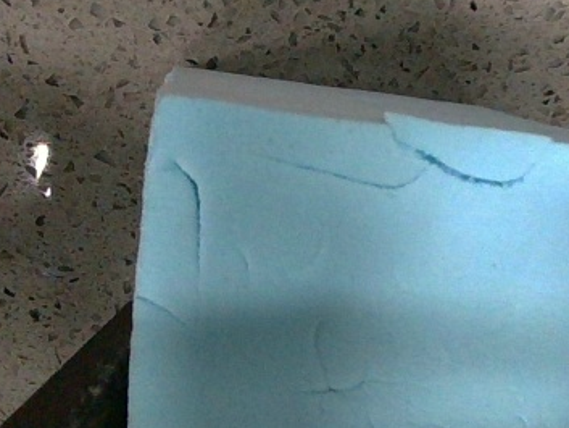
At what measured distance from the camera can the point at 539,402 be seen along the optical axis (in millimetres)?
75

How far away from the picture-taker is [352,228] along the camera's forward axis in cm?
6.8

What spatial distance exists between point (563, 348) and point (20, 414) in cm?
6.1

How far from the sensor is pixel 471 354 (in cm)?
7.3

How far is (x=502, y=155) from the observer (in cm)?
6.8

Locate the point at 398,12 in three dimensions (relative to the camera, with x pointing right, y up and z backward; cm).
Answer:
(2.2, 3.8, -12.0)

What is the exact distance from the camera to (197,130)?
6.5cm

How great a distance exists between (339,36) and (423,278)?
6.4 centimetres

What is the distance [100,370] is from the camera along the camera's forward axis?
3.01 inches

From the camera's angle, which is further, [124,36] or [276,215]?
[124,36]

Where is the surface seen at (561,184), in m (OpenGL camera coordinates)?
(0.030, 0.003, -0.070)

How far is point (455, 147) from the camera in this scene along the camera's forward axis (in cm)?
6.8

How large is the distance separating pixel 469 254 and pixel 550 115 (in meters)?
0.073

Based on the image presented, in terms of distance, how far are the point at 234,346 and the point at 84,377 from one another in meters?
0.019

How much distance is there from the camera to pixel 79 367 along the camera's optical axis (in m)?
0.077

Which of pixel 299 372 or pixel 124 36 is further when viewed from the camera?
pixel 124 36

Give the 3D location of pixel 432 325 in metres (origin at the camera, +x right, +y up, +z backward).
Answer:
(0.016, -0.012, -0.071)

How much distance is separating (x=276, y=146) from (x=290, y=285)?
1.5 cm

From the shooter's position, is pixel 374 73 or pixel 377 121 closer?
pixel 377 121

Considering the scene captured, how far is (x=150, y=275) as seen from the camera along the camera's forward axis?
0.224ft
